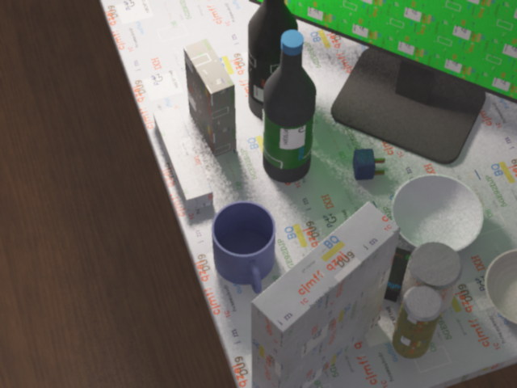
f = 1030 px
<question>Looking at this photo, what's the depth of the can located at x=417, y=321?</question>
<answer>4.4 feet</answer>
<question>At what distance from the camera does the spot at pixel x=195, y=284 appear?</question>
<answer>7.7 feet</answer>
<question>Check whether the distance from the camera to the box located at x=211, y=97 exceeds 4 feet. True or false?</question>
<answer>True</answer>
<question>What depth does the camera see the charger located at x=366, y=164 at?</question>
<answer>5.2 feet</answer>
<question>When you look at this photo, can you tell me which of the two, the spot at pixel x=285, y=345 or the spot at pixel x=241, y=11, is positioned farther away from the camera that took it?</question>
<answer>The spot at pixel x=241, y=11</answer>
<question>What is the distance between the camera and the spot at pixel x=497, y=302?</question>
<answer>4.9 feet</answer>
